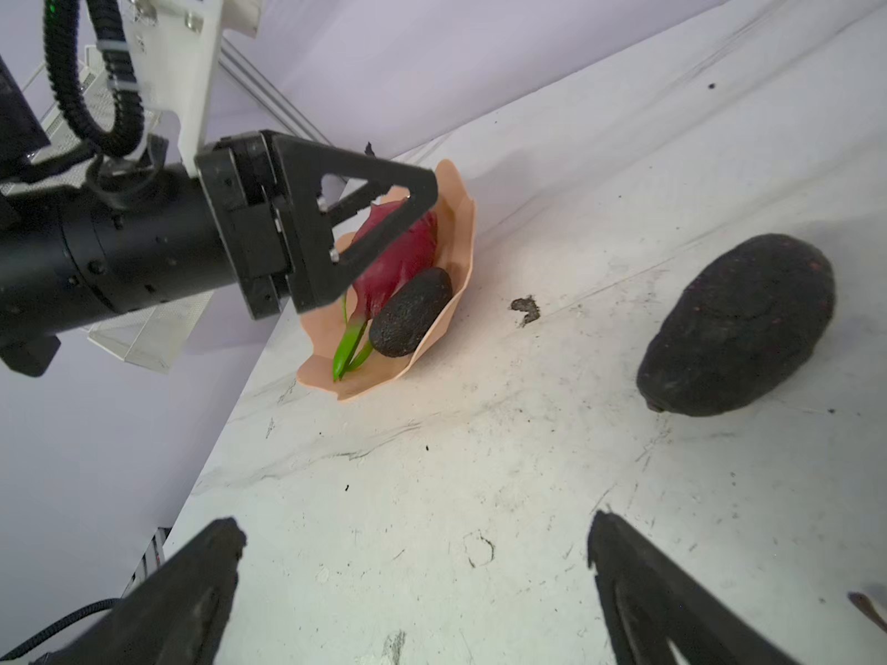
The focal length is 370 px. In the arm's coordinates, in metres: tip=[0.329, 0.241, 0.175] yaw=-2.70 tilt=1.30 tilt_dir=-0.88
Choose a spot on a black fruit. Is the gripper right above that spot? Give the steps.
Black fruit: pixel (747, 322)
Going straight down, the gripper lands at: (627, 612)
Gap right in the image ≈ 0.100 m
Gap up in the image ≈ 0.085 m
Image right, in the arm's axes = (cos(yaw), sin(yaw)) = (cos(-2.70), sin(-2.70)) = (-0.904, -0.427)
Image up, in the arm's axes = (-sin(yaw), cos(yaw)) = (0.427, -0.904)
Move = gap right * image right + gap up * image up = 0.100 * (-0.904, -0.427) + 0.085 * (0.427, -0.904) = (-0.054, -0.120) m
Goal = tip + move = (0.329, 0.241) + (-0.054, -0.120) = (0.275, 0.121) m
Distance to move = sqrt((-0.054)^2 + (-0.120)^2) = 0.132 m
Lined up (within 0.02 m)? 0.132 >= 0.02, so no
